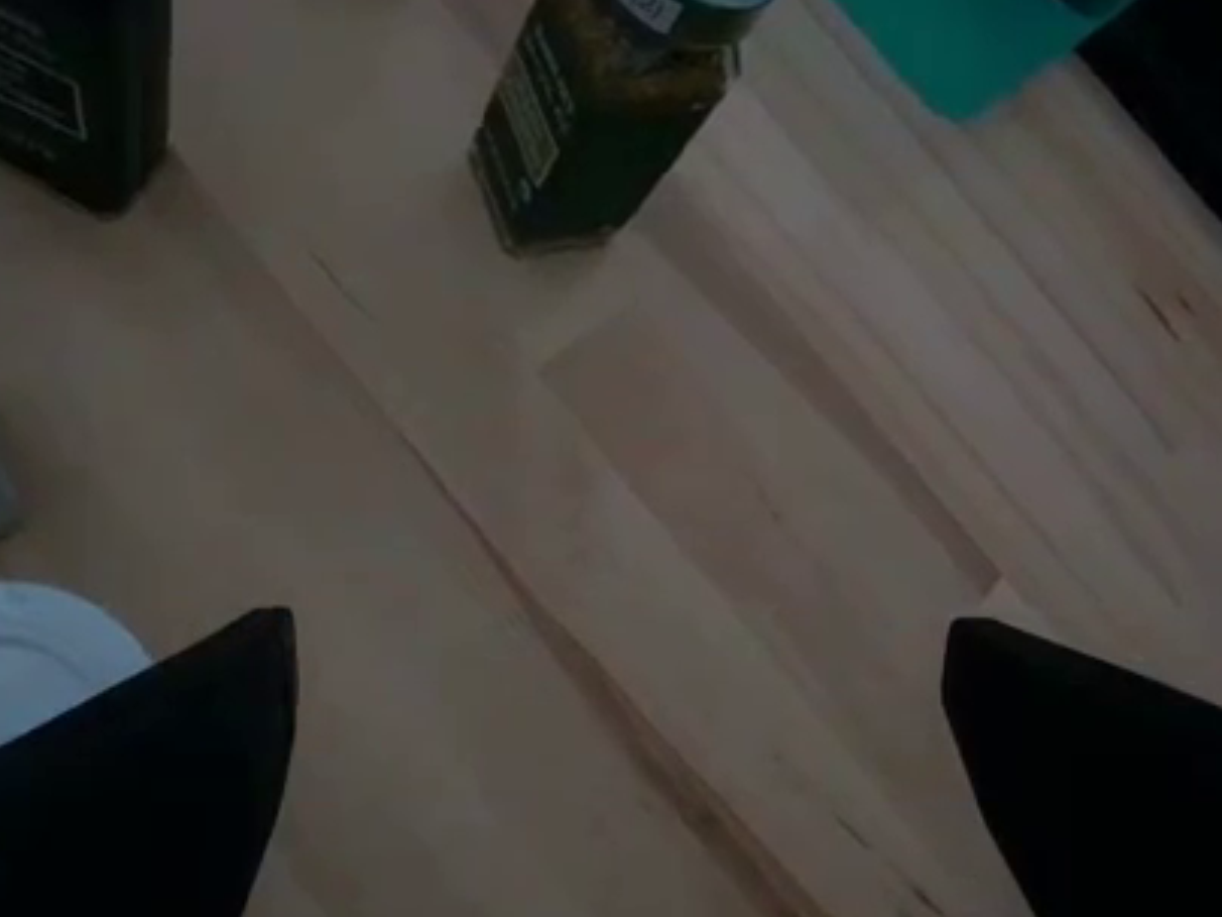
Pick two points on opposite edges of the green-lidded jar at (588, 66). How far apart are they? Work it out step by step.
True size ≈ 5.3 cm
Opposite edges: (521, 34), (704, 122)
Size in the image = √((704 - 521)² + (122 - 34)²) = 203 px
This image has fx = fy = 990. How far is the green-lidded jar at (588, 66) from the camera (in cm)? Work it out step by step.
Distance = focal length · true size / size in the image = 990 · 5.3 / 203 = 25.8 cm
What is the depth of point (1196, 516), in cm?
38.1
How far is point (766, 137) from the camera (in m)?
0.36
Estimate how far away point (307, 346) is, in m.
0.27
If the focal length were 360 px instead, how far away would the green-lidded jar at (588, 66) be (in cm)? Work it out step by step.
Distance = focal length · true size / size in the image = 360 · 5.3 / 203 = 9.4 cm
